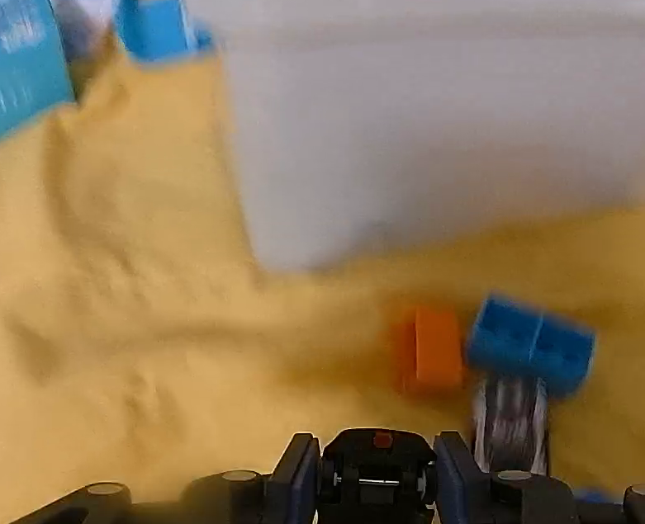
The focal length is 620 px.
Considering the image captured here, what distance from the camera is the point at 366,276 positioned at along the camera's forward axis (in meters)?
0.265

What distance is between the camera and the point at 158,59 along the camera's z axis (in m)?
0.220

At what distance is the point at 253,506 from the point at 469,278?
0.623 feet

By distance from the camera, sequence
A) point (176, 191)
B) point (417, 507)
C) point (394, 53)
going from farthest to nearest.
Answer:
point (176, 191)
point (394, 53)
point (417, 507)

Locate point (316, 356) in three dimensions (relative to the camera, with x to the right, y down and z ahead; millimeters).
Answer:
(-2, 35, 229)

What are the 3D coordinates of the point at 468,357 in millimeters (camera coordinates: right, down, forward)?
(56, 37, 232)

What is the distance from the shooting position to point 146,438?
19.7cm

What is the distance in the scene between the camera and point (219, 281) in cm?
26.6

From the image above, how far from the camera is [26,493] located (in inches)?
6.94

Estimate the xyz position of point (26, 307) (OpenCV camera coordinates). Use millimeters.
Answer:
(-125, 17, 238)

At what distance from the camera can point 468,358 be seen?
232 millimetres

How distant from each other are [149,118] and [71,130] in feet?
0.156

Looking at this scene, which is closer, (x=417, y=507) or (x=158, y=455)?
(x=417, y=507)

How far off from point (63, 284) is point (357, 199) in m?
0.131

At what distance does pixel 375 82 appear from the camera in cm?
20.6

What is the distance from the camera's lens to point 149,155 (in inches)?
12.96

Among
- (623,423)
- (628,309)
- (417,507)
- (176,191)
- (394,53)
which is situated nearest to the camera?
(417,507)

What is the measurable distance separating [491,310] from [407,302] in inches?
1.37

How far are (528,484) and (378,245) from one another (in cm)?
18.5

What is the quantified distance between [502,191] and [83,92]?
0.872 ft

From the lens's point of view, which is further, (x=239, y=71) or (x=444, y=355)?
(x=444, y=355)

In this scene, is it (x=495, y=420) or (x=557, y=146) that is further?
(x=557, y=146)

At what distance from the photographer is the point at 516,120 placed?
237 millimetres
